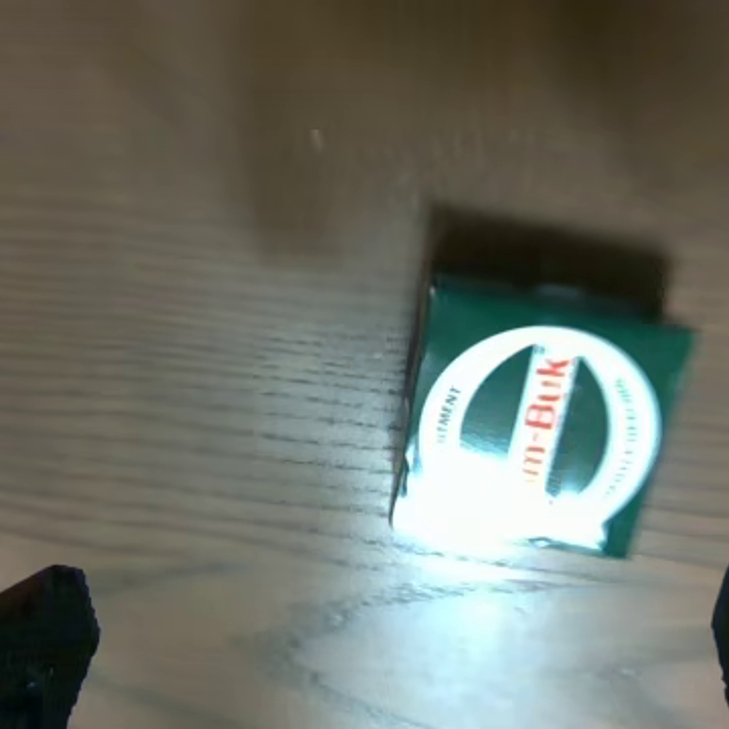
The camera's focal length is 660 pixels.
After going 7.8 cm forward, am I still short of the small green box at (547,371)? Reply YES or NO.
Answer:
NO
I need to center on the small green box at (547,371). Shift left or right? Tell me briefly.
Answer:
Measured against the claw, the small green box at (547,371) lies right.
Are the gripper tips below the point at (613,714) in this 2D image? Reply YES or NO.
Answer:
NO.
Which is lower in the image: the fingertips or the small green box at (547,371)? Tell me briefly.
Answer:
The fingertips are lower in the image.
